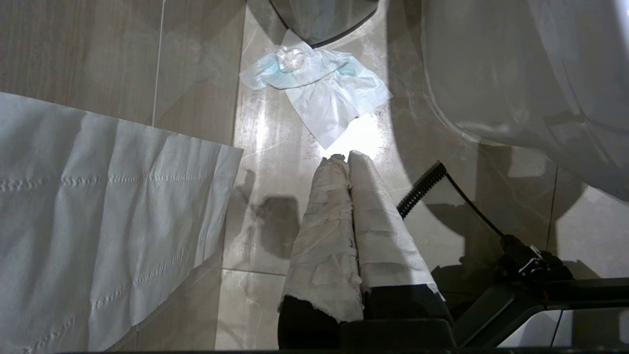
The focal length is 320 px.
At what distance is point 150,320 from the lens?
1.165 ft

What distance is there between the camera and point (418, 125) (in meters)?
0.581

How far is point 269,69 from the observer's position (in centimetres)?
57.7

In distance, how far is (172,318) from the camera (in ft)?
1.342

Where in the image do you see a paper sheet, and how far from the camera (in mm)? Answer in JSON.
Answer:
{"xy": [98, 207], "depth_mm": 121}

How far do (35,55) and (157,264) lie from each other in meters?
0.145

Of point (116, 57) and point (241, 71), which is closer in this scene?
point (116, 57)

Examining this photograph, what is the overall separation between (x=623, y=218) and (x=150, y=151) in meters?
0.772

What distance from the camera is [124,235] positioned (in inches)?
5.55

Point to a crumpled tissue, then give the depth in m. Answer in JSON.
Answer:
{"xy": [319, 83], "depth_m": 0.573}

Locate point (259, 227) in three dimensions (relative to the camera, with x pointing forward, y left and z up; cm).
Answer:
(57.9, 10.0, -8.1)

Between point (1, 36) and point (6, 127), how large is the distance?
13.7 centimetres

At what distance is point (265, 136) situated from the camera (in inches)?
22.97

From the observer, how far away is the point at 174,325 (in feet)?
1.369

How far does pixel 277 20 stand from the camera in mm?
579

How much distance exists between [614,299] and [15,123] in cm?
51.2

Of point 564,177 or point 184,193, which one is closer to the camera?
point 184,193

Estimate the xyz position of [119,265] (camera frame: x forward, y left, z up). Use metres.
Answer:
(0.140, 0.087, -0.037)

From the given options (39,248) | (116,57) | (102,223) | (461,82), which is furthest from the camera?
(461,82)
